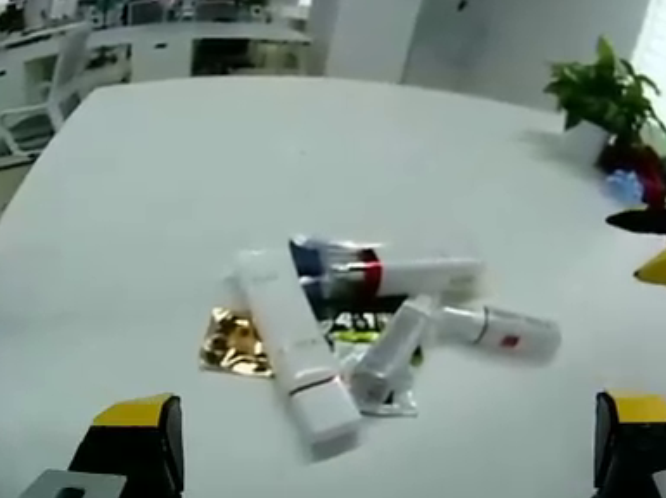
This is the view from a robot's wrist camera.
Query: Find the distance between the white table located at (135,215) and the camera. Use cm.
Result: 39.5 cm
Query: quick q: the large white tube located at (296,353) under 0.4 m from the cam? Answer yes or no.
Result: Yes
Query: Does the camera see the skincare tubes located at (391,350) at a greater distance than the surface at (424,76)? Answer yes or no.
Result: No
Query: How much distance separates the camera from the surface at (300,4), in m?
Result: 4.813 m
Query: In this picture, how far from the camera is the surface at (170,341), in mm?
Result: 273 mm
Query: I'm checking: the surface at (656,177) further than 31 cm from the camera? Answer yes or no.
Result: Yes
